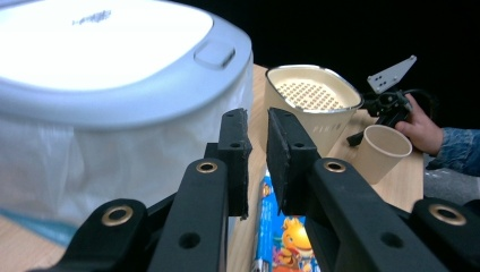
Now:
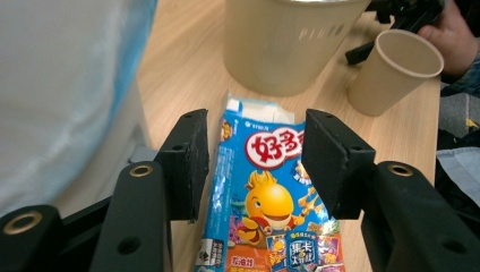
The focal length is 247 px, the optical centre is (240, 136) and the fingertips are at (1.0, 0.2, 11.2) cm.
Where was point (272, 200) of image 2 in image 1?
[300, 237]
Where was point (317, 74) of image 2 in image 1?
[327, 153]
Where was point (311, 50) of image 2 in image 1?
[321, 138]
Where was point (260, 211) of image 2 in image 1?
[293, 244]
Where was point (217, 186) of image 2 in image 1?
[262, 227]
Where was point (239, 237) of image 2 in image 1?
[279, 260]
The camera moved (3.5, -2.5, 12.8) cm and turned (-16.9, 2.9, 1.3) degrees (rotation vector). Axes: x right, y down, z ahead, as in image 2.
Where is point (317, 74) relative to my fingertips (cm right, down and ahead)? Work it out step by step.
Match in image 1: (327, 153)
Lens distortion: small
Corrected for the turn = (327, 153) rotated by (16.9, -2.9, -1.3) degrees = (315, 78)
Disparity in y = 78 - 74 = 4 px, too small to triangulate
Depth by eye: about 30.7 cm
Right of the camera: about 9.7 cm
Down from the camera: about -7.8 cm
From the fingertips = (right, down, depth) - fingertips = (9.7, -7.8, 30.7) - (1.0, 0.2, 11.2) = (8.7, -8.0, 19.5) cm
If I closed now, would that point be between the fingertips? no
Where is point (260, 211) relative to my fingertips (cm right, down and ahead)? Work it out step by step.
Match in image 1: (293, 244)
Lens distortion: small
Corrected for the turn = (293, 244) rotated by (16.9, -2.9, -1.3) degrees = (278, 164)
Disparity in y = 164 - 211 = -47 px
Pixels from centre = 164 - 136 = 28 px
Depth = (focal length * move down - pixels from centre * move ahead) / disparity = (247 * (-2.5) - 28 * 12.8) / (-47) = (-617.5 - 358.4) / (-47) = -975.9 / (-47) = 20.8 cm
Right of the camera = (x - centre x) * depth / focal length = (260 - 240) * 20.8 / 247 = 1.7 cm
Down from the camera = (y - centre y) * depth / focal length = (211 - 136) * 20.8 / 247 = 6.3 cm
From the fingertips = (right, down, depth) - fingertips = (1.7, 6.3, 20.8) - (1.0, 0.2, 11.2) = (0.7, 6.1, 9.6) cm
If I closed now, would that point be between the fingertips? no
